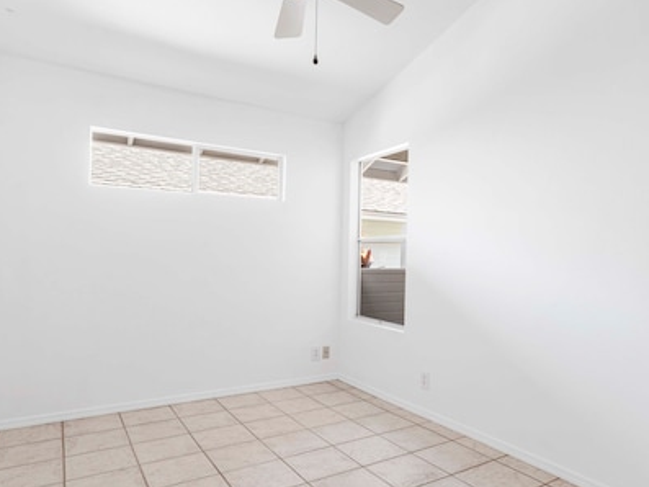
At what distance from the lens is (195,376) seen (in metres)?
4.22

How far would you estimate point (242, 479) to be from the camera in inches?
105

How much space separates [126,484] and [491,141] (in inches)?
122

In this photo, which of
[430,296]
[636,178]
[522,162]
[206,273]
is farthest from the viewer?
[206,273]

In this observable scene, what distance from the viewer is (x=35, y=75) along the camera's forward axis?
3.73 metres

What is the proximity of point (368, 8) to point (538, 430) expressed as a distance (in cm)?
259

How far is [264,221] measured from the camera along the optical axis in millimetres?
4562

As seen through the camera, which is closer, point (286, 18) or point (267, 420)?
point (286, 18)

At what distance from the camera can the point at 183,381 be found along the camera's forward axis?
13.7 ft

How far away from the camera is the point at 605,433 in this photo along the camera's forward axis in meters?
2.31

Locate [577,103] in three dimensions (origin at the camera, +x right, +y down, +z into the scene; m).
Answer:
(1.48, -0.81, 2.58)

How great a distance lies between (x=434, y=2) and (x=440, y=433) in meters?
3.09

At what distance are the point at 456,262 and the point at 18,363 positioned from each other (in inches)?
131

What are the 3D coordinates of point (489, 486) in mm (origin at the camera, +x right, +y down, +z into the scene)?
(938, 1377, 2476)

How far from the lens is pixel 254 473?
108 inches

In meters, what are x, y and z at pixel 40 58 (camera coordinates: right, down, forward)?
(-2.05, -1.35, 3.71)

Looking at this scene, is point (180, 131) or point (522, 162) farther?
point (180, 131)

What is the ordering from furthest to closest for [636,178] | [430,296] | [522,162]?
[430,296] > [522,162] > [636,178]

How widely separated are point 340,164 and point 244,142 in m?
1.05

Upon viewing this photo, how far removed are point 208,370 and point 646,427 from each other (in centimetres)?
341

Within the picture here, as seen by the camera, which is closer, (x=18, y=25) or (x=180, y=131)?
(x=18, y=25)

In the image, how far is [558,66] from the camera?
2.70m

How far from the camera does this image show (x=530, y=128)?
2858 mm
